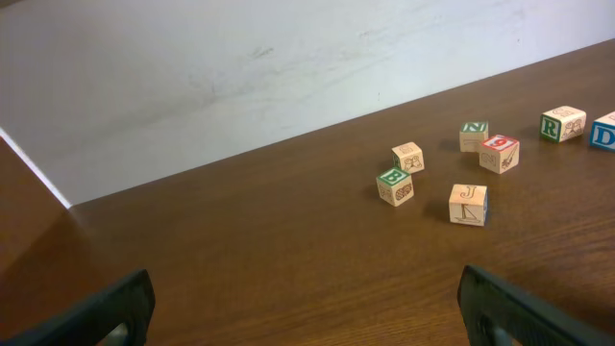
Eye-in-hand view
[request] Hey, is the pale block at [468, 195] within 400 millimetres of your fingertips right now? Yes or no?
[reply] yes
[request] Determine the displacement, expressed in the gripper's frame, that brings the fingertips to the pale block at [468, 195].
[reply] 157 millimetres right / 81 millimetres down / 193 millimetres forward
